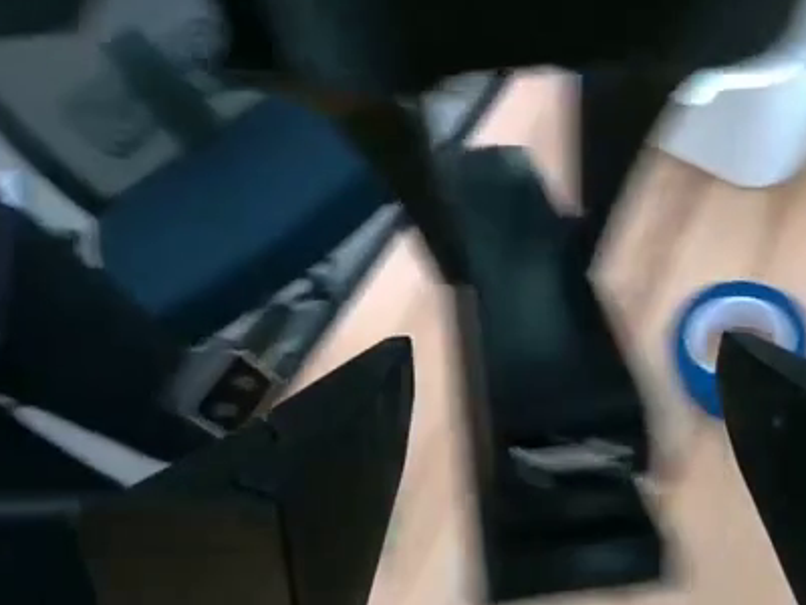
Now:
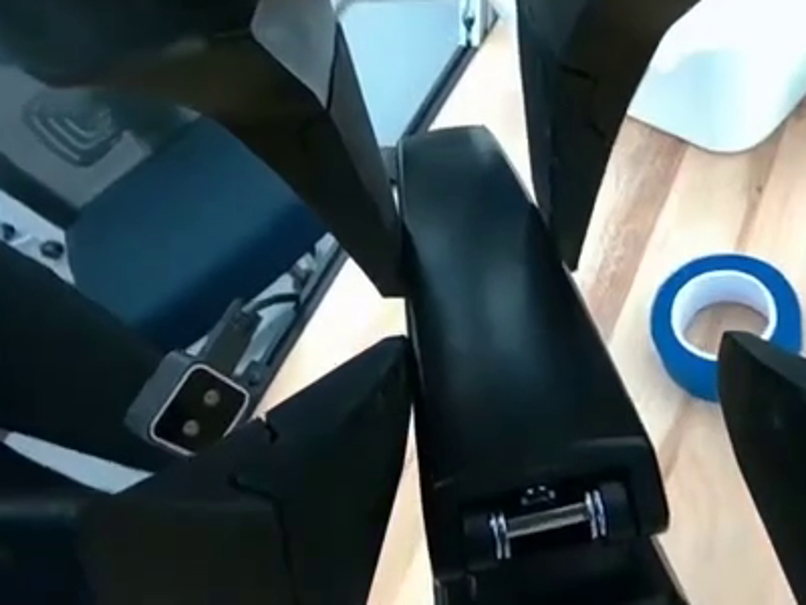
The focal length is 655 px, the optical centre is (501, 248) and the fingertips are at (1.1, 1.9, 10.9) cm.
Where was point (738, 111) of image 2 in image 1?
[764, 150]
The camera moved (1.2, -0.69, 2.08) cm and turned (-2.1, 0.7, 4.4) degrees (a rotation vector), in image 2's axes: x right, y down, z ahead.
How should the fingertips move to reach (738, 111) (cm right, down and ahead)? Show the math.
Match in image 1: (764, 150)
Lens distortion: small
Without the rotation = (764, 150) rotated by (2.1, -0.7, -4.4) degrees = (747, 106)
Shift in x = 747 - 738 = 9 px, too small to triangulate
Estimated depth ≈ 32.8 cm
Right of the camera = (x - centre x) · depth / focal length = (738 - 501) · 32.8 / 655 = 11.9 cm
Down from the camera = (y - centre y) · depth / focal length = (111 - 248) · 32.8 / 655 = -6.9 cm
From the fingertips = (right, down, depth) - fingertips = (11.9, -6.9, 32.8) - (1.1, 1.9, 10.9) = (10.8, -8.8, 21.9) cm
If I closed now, would that point be between the fingertips? no
